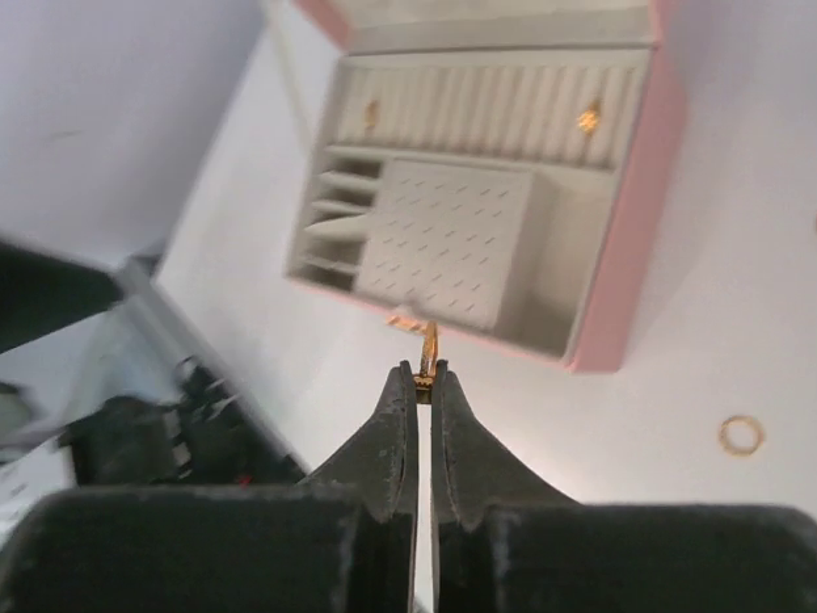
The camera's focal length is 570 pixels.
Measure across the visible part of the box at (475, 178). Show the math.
Actual span ≈ 24.0 cm
Edges: (310, 171), (665, 187)
Span in the image = sqrt((665 - 310)^2 + (187 - 171)^2) = 355 px
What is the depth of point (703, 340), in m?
0.329
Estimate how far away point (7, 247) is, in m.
0.225
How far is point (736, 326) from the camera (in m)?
0.320
